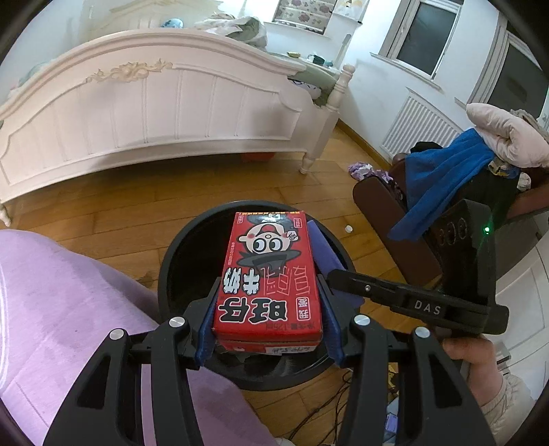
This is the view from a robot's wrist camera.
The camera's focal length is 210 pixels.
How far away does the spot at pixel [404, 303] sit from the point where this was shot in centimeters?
12.0
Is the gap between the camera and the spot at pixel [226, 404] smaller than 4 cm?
No
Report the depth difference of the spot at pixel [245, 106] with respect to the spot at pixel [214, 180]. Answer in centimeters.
-24.1
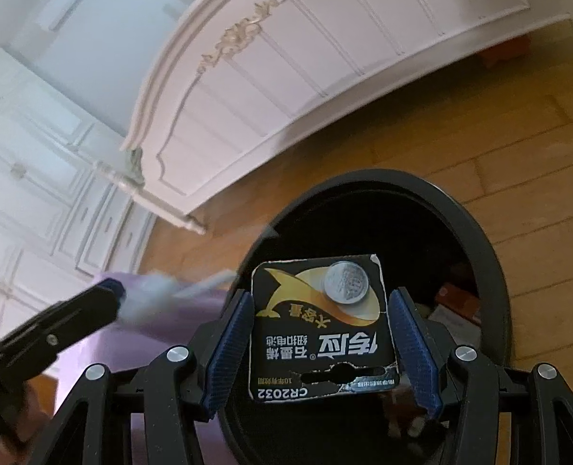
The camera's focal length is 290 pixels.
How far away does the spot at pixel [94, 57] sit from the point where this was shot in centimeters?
200.5
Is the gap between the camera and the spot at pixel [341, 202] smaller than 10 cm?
No
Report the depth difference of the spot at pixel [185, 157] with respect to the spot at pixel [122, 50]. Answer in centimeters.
-100.2
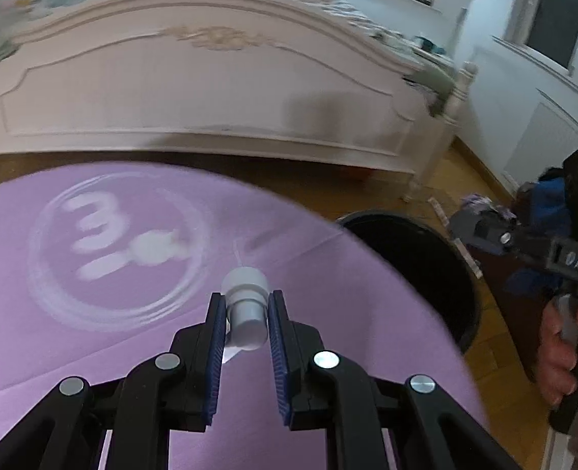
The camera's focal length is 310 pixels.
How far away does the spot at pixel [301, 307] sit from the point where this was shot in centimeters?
22.0
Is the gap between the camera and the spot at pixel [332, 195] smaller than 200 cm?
Yes
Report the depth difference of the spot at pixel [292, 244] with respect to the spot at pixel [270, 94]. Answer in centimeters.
-66.7
